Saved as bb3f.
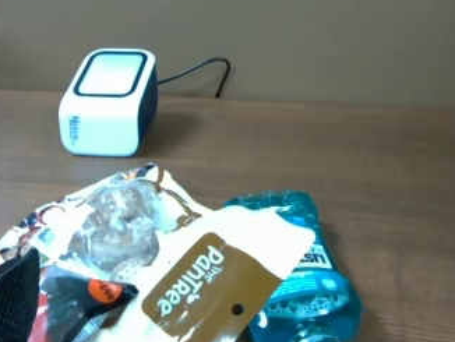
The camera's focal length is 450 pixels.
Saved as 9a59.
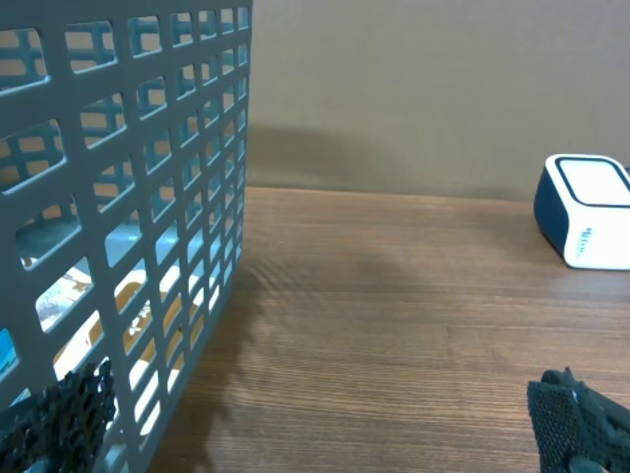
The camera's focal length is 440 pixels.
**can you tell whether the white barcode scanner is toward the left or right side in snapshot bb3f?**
left

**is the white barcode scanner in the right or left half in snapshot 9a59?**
right

